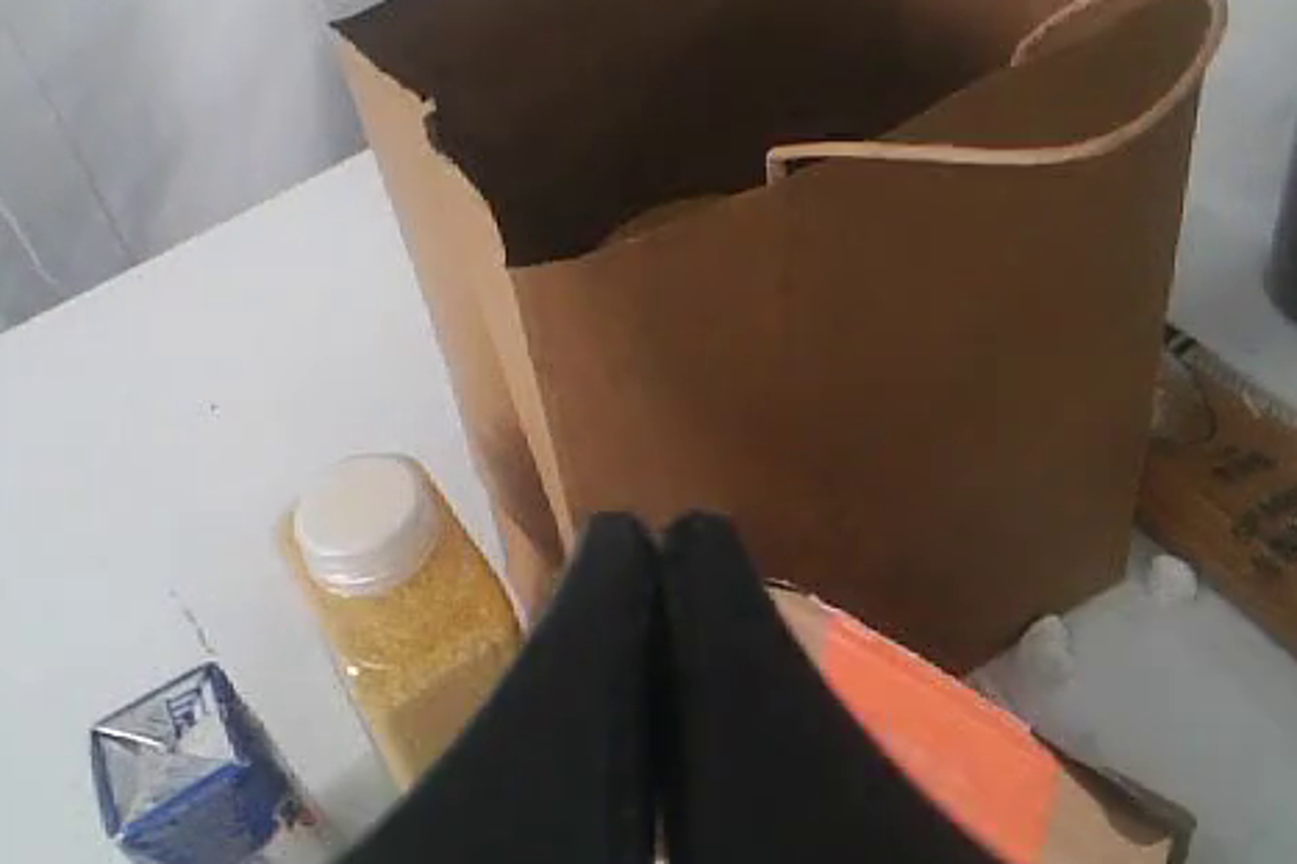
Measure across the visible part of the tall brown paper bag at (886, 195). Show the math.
Actual size ~ 25.1 cm
Endpoints: (357, 98), (1174, 249)
Size in the image = sqrt((1174 - 357)**2 + (249 - 98)**2) = 831 px
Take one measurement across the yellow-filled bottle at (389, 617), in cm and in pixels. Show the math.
Actual size ~ 5.2 cm
Endpoints: (330, 649), (487, 565)
Size in the image = sqrt((487 - 330)**2 + (649 - 565)**2) = 178 px
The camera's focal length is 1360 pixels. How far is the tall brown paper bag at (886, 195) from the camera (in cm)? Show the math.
Distance = focal length * actual size / size in the image = 1360 * 25.1 / 831 = 41.1 cm
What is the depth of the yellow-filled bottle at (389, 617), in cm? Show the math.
Distance = focal length * actual size / size in the image = 1360 * 5.2 / 178 = 39.7 cm
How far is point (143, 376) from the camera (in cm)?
71.7
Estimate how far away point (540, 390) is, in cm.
33.4
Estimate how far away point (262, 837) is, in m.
0.432
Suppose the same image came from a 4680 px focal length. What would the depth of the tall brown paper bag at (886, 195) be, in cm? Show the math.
Distance = focal length * actual size / size in the image = 4680 * 25.1 / 831 = 141.4 cm
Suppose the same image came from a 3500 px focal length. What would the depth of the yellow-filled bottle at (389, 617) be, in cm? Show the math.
Distance = focal length * actual size / size in the image = 3500 * 5.2 / 178 = 102.2 cm
